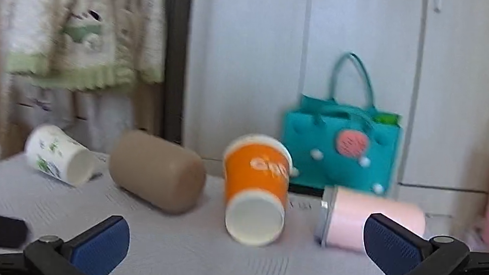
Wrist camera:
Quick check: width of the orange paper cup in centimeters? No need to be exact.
7 cm
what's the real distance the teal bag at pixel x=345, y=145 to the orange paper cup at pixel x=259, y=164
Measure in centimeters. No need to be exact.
51 cm
